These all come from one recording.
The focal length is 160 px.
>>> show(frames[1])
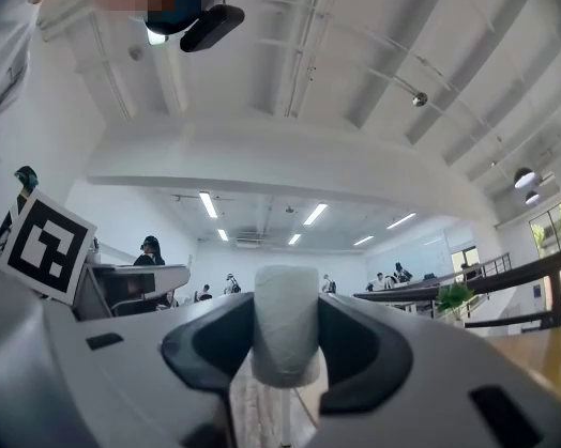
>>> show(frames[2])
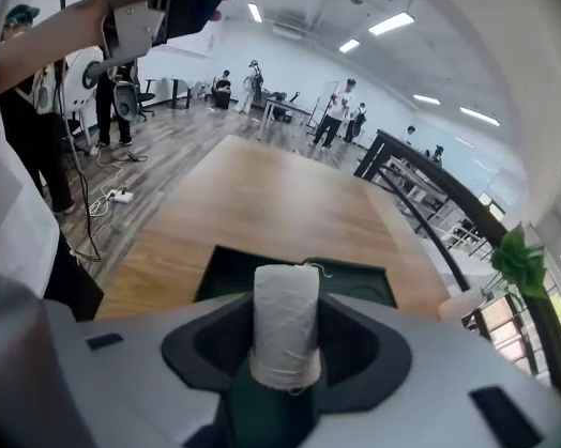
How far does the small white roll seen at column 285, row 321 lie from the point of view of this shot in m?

~0.09 m

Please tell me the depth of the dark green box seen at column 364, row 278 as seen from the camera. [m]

~0.22 m

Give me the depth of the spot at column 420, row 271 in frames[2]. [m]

~0.40 m

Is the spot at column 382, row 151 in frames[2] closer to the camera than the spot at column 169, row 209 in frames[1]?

yes

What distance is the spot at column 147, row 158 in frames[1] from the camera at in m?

~1.54 m

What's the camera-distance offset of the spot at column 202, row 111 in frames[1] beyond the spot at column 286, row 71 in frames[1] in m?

~0.44 m

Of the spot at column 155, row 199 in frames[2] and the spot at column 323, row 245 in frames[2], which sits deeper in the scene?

the spot at column 155, row 199 in frames[2]

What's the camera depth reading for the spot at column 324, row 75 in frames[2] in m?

~4.00 m

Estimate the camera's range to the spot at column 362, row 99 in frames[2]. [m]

~4.42 m

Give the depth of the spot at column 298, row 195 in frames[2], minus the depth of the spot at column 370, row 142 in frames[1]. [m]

-1.87 m

